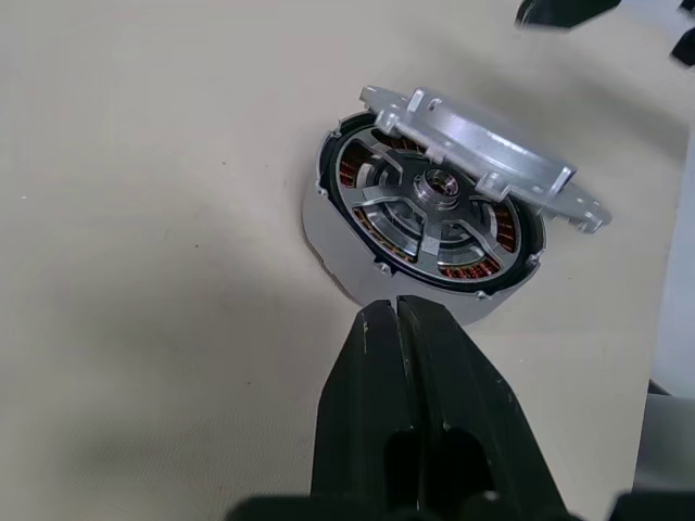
### checking depth order, the motor housing located at (429, 223) or point (235, 375) nearer the camera?
Point (235, 375)

### Estimate how far from the lens point (193, 435) is. I need it in centimetres. No need to be exact.
12 centimetres

### Tell me: point (594, 367) or point (396, 344), which is nearer the camera?
Point (396, 344)

### Tell me the distance between the camera and point (376, 234). I need it in centimetres. No need to be exact.
14 centimetres

### Is point (118, 215) nearer than 30 centimetres to the camera or not? Reply YES or NO.
YES

